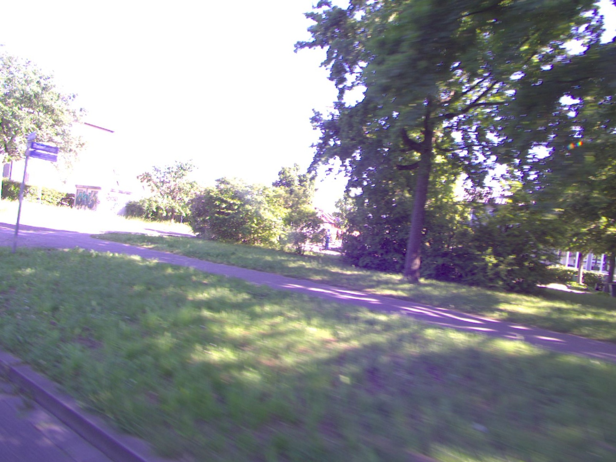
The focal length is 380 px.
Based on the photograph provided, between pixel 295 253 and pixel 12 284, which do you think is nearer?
pixel 12 284

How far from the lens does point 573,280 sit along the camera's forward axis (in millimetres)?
31411

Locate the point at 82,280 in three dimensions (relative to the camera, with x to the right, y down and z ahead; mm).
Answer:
(-4062, 865, 7163)

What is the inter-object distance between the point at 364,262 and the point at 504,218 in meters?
5.74

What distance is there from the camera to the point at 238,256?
14.1 meters

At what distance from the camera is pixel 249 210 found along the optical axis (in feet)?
65.7

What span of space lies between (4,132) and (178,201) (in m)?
13.6

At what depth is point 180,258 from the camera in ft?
43.1

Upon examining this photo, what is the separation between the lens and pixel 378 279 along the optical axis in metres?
11.7

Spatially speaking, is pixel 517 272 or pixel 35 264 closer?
pixel 35 264

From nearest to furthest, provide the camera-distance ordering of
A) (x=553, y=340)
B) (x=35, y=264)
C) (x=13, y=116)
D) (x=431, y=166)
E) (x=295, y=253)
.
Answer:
(x=553, y=340)
(x=35, y=264)
(x=431, y=166)
(x=295, y=253)
(x=13, y=116)

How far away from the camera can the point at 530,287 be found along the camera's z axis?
1357 centimetres

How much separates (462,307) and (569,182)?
14.8 feet

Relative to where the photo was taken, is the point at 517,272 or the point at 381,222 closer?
the point at 517,272

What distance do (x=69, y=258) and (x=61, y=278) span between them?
2.97 metres

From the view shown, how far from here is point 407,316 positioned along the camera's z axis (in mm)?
7352

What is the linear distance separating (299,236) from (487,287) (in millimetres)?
9173

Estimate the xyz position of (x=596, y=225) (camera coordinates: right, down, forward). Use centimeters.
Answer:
(1252, -26, 1570)

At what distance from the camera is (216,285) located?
805 cm

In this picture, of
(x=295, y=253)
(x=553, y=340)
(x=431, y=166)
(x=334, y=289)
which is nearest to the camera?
(x=553, y=340)

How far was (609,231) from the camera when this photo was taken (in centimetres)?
1525

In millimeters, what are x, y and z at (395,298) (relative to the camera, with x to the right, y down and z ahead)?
(2204, 1649, 9386)

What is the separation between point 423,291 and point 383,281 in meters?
1.51
